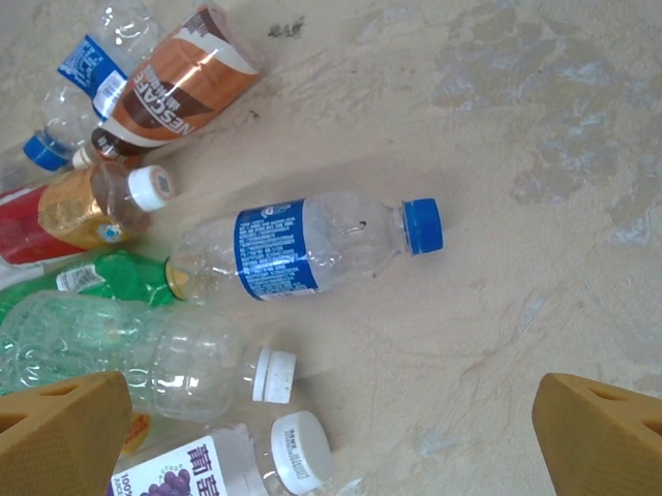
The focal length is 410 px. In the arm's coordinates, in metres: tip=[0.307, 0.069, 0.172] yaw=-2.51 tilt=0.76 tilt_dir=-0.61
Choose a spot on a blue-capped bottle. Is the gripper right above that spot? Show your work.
Blue-capped bottle: at (316, 243)
Spot straight below the gripper: (412, 365)
Offset right in the picture ≈ -0.041 m
Offset up in the picture ≈ 0.064 m
Picture right, in the arm's axes = (cos(yaw), sin(yaw)) = (cos(-2.51), sin(-2.51)) = (-0.807, -0.590)
Picture up, in the arm's axes = (-sin(yaw), cos(yaw)) = (0.590, -0.807)
Move = offset right × picture right + offset up × picture up = -0.041 × (-0.807, -0.590) + 0.064 × (0.590, -0.807) = (0.071, -0.027) m
New position = tip + move = (0.307, 0.069) + (0.071, -0.027) = (0.378, 0.042) m
Distance to move = √(0.071² + (-0.027)²) = 0.076 m
Lined up (within 0.02 m)? 0.076 ≥ 0.02, so no
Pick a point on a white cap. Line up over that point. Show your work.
White cap: at (300, 443)
Spot straight below the gripper: (412, 365)
Offset right in the picture ≈ -0.055 m
Offset up in the picture ≈ -0.039 m
Picture right, in the arm's axes = (cos(yaw), sin(yaw)) = (cos(-2.51), sin(-2.51)) = (-0.807, -0.590)
Picture up, in the arm's axes = (-sin(yaw), cos(yaw)) = (0.590, -0.807)
Move = offset right × picture right + offset up × picture up = -0.055 × (-0.807, -0.590) + (-0.039) × (0.590, -0.807) = (0.021, 0.064) m
New position = tip + move = (0.307, 0.069) + (0.021, 0.064) = (0.328, 0.133) m
Distance to move = √(0.021² + 0.064²) = 0.067 m
Lined up before the move (within 0.02 m)? 0.067 ≥ 0.02, so no
